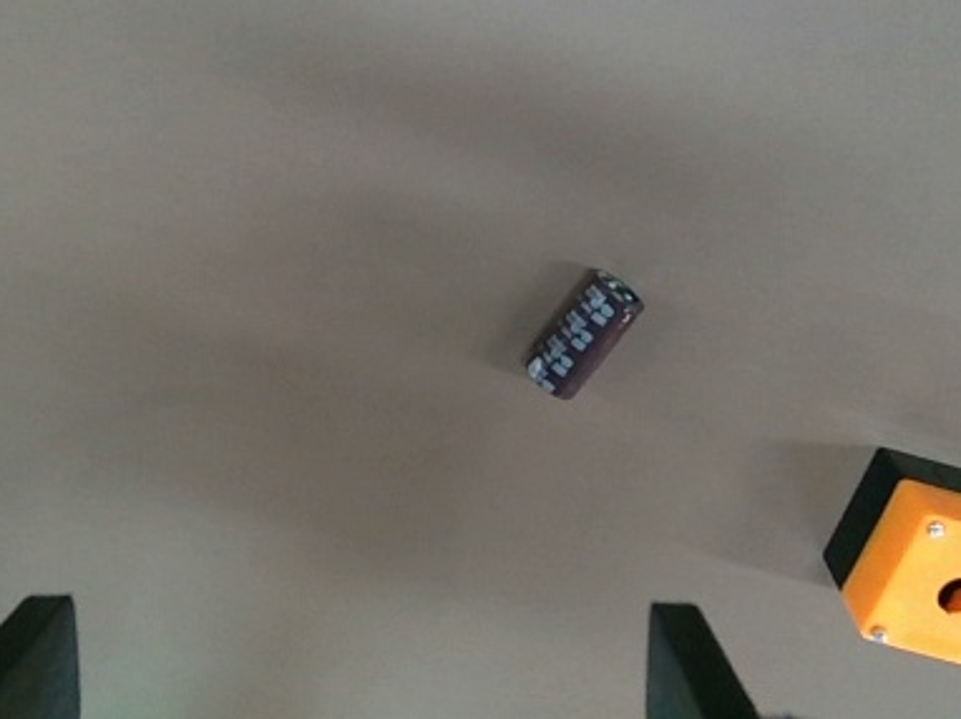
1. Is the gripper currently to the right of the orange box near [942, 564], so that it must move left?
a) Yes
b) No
b
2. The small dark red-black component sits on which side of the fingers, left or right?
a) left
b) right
b
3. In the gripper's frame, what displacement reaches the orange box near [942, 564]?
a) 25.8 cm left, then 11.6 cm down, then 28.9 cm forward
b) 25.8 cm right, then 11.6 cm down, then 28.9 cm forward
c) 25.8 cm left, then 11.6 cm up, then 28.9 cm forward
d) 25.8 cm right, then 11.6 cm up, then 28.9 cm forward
b
